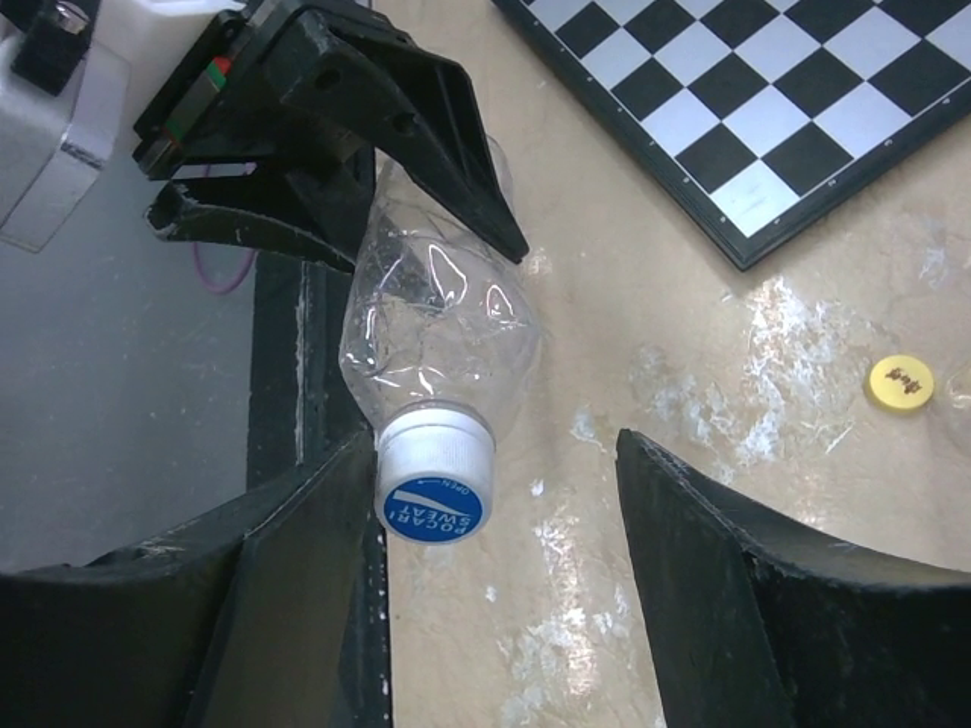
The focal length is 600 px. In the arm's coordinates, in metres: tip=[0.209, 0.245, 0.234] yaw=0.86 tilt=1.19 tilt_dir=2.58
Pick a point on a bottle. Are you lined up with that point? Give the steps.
Bottle: pixel (440, 342)
Where the gripper would land if it went straight down: (495, 446)
Error right in the image ≈ -0.022 m
Error up in the image ≈ 0.034 m
Image right, in the arm's axes = (cos(yaw), sin(yaw)) = (cos(0.86), sin(0.86)) = (0.652, 0.758)
Image up, in the arm's axes = (-sin(yaw), cos(yaw)) = (-0.758, 0.652)
Move = error right · image right + error up · image up = -0.022 · (0.652, 0.758) + 0.034 · (-0.758, 0.652) = (-0.040, 0.005) m
New position = tip + move = (0.209, 0.245) + (-0.040, 0.005) = (0.169, 0.250) m
Distance to move = √((-0.040)² + 0.005²) = 0.040 m
Lined up (within 0.02 m)? 0.040 ≥ 0.02, so no
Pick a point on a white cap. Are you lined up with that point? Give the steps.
White cap: pixel (436, 451)
Where the gripper would land if it went straight down: (495, 446)
Error right in the image ≈ -0.011 m
Error up in the image ≈ -0.002 m
Image right, in the arm's axes = (cos(yaw), sin(yaw)) = (cos(0.86), sin(0.86)) = (0.652, 0.758)
Image up, in the arm's axes = (-sin(yaw), cos(yaw)) = (-0.758, 0.652)
Move = error right · image right + error up · image up = -0.011 · (0.652, 0.758) + (-0.002) · (-0.758, 0.652) = (-0.006, -0.010) m
New position = tip + move = (0.209, 0.245) + (-0.006, -0.010) = (0.203, 0.235) m
Distance to move = √((-0.006)² + (-0.010)²) = 0.012 m
Lined up (within 0.02 m)? 0.012 < 0.02, so yes
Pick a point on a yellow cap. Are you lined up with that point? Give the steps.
Yellow cap: pixel (901, 379)
Where the gripper would land if it went straight down: (495, 446)
Error right in the image ≈ 0.148 m
Error up in the image ≈ 0.058 m
Image right, in the arm's axes = (cos(yaw), sin(yaw)) = (cos(0.86), sin(0.86)) = (0.652, 0.758)
Image up, in the arm's axes = (-sin(yaw), cos(yaw)) = (-0.758, 0.652)
Move = error right · image right + error up · image up = 0.148 · (0.652, 0.758) + 0.058 · (-0.758, 0.652) = (0.053, 0.150) m
New position = tip + move = (0.209, 0.245) + (0.053, 0.150) = (0.262, 0.395) m
Distance to move = √(0.053² + 0.150²) = 0.159 m
Lined up (within 0.02 m)? 0.159 ≥ 0.02, so no
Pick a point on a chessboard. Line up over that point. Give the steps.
Chessboard: pixel (763, 109)
Where the gripper would land if it went straight down: (495, 446)
Error right in the image ≈ 0.101 m
Error up in the image ≈ 0.228 m
Image right, in the arm's axes = (cos(yaw), sin(yaw)) = (cos(0.86), sin(0.86)) = (0.652, 0.758)
Image up, in the arm's axes = (-sin(yaw), cos(yaw)) = (-0.758, 0.652)
Move = error right · image right + error up · image up = 0.101 · (0.652, 0.758) + 0.228 · (-0.758, 0.652) = (-0.107, 0.225) m
New position = tip + move = (0.209, 0.245) + (-0.107, 0.225) = (0.102, 0.470) m
Distance to move = √((-0.107)² + 0.225²) = 0.249 m
Lined up before moving (within 0.02 m)? 0.249 ≥ 0.02, so no
